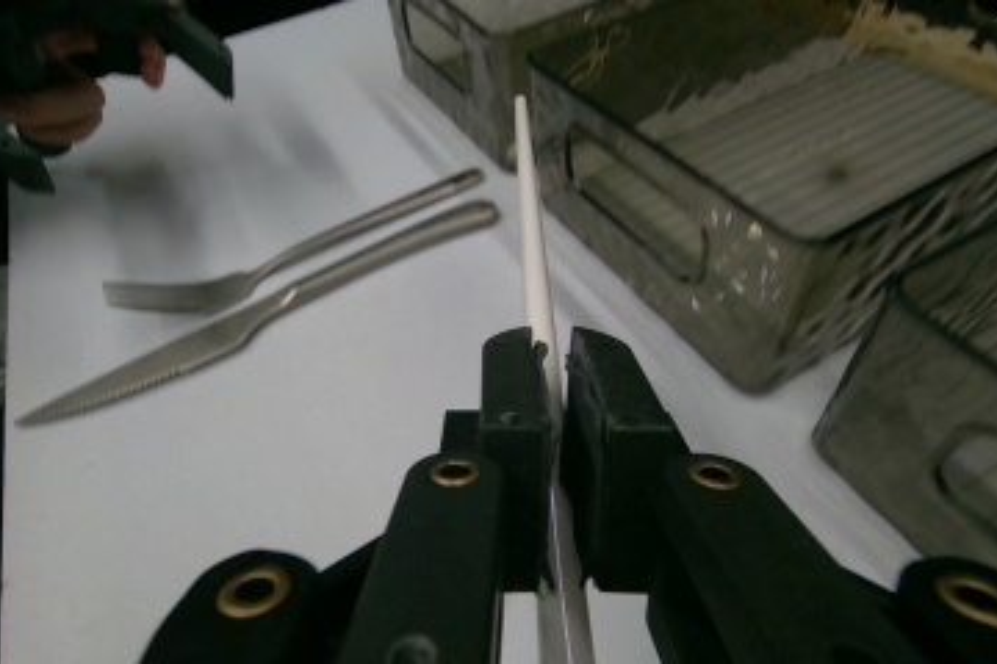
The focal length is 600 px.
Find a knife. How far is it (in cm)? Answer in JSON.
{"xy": [220, 338], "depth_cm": 26.9}
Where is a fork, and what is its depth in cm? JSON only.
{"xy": [211, 297], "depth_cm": 29.1}
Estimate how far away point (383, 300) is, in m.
0.28
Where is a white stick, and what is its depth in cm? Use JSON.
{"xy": [566, 629], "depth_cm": 8.1}
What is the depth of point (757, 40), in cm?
32.3
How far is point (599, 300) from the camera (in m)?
0.26
